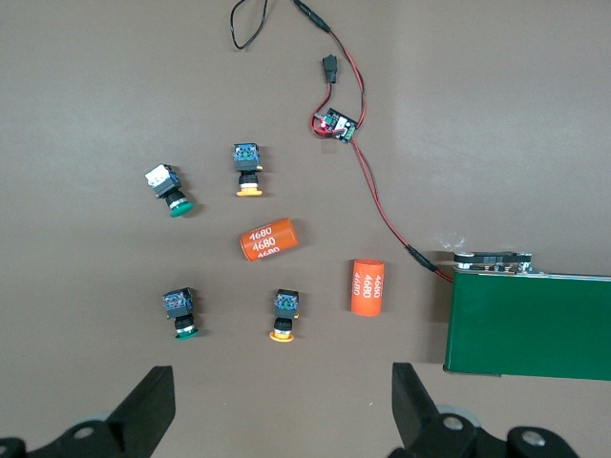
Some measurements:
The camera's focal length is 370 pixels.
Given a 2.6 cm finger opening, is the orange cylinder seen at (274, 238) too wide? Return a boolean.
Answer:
True
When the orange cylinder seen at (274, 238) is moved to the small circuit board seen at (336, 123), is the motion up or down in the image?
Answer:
up
